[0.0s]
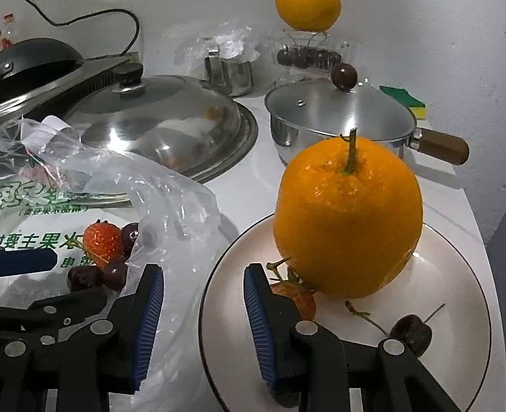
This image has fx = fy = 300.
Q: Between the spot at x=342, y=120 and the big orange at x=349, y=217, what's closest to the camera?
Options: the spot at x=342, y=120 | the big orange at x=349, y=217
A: the big orange at x=349, y=217
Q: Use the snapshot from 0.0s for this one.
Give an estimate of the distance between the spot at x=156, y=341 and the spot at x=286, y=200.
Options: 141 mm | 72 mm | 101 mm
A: 101 mm
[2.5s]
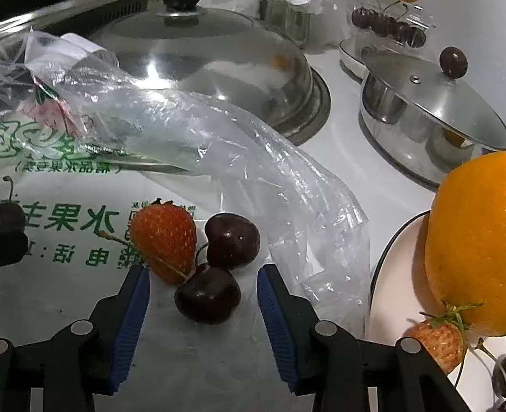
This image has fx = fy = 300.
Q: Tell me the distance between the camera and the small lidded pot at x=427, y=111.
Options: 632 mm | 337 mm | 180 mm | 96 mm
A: 180 mm
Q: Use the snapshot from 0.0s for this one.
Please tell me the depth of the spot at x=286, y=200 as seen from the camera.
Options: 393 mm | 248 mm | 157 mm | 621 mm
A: 157 mm
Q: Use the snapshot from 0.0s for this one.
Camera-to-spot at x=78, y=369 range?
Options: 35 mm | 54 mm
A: 54 mm
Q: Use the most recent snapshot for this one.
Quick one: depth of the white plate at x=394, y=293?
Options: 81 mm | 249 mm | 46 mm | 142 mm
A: 142 mm
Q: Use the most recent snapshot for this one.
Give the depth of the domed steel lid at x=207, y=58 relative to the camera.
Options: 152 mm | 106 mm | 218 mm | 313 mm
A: 218 mm
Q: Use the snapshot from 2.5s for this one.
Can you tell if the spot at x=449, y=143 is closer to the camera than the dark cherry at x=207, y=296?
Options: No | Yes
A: No
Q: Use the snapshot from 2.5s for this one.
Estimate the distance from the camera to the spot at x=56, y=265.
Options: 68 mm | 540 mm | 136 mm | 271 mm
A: 136 mm
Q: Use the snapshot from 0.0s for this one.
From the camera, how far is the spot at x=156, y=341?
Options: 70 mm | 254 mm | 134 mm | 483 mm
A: 134 mm
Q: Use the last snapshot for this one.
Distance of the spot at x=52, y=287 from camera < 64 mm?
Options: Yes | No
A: No
